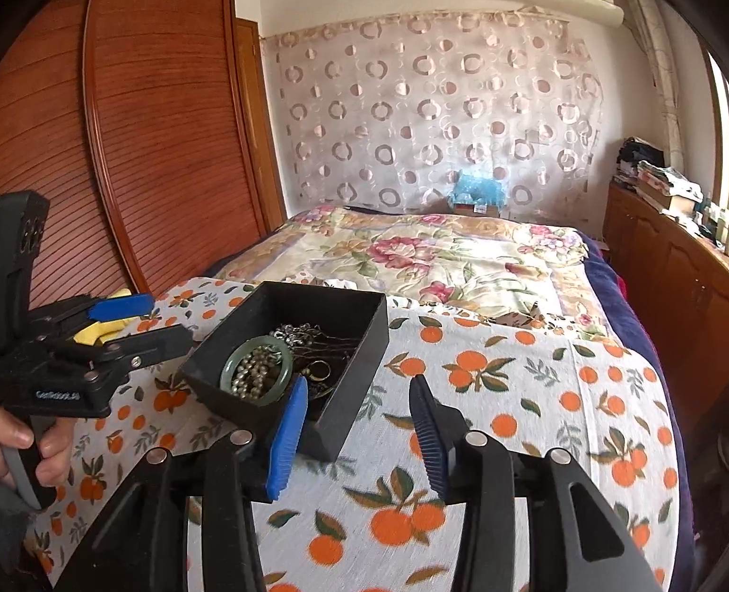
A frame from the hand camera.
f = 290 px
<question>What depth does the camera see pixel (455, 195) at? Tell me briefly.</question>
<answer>Roughly 5.9 ft.</answer>
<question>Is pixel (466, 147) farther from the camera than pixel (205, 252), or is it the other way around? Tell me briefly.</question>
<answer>Pixel (466, 147) is deeper.</answer>
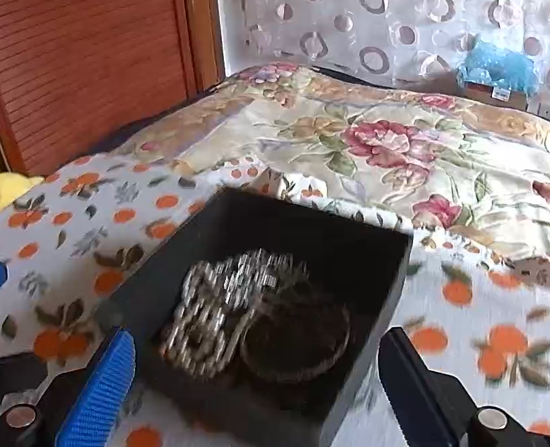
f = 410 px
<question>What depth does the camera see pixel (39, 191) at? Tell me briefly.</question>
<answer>Roughly 1.3 ft.</answer>
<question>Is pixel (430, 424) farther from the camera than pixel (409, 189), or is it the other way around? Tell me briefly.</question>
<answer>Pixel (409, 189) is deeper.</answer>
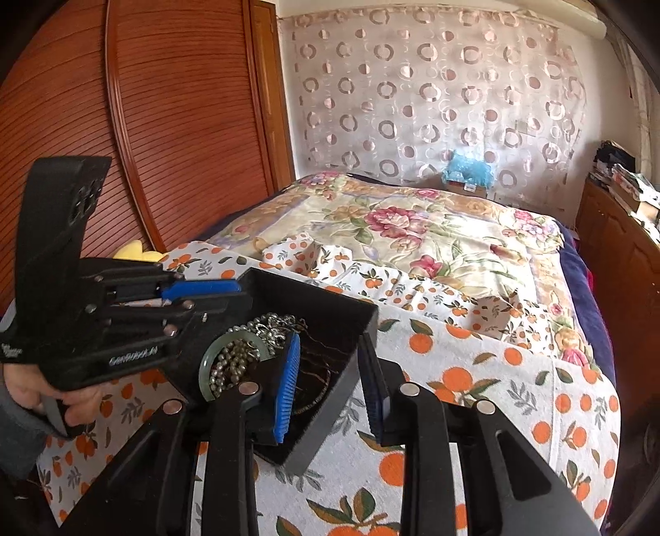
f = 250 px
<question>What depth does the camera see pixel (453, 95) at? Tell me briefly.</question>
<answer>Roughly 4.1 ft.</answer>
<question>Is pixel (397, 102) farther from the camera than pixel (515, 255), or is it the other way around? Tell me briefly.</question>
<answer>Pixel (397, 102) is deeper.</answer>
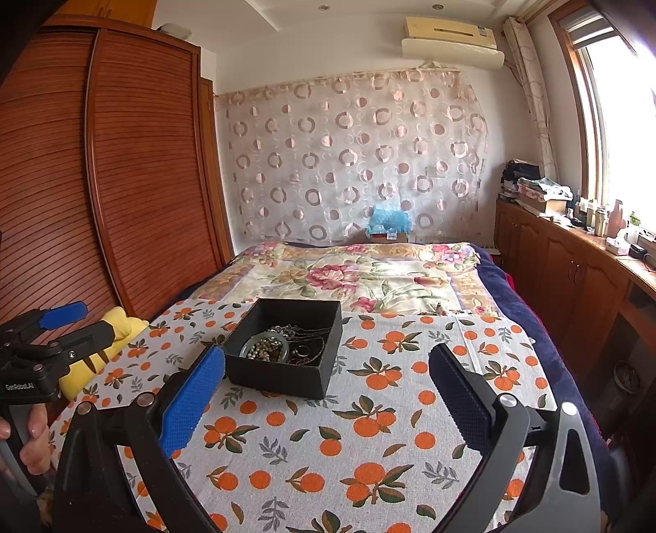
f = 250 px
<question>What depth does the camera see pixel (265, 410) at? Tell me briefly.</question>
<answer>Roughly 0.8 ft.</answer>
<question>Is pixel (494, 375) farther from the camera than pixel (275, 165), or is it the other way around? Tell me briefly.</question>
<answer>Pixel (275, 165) is deeper.</answer>
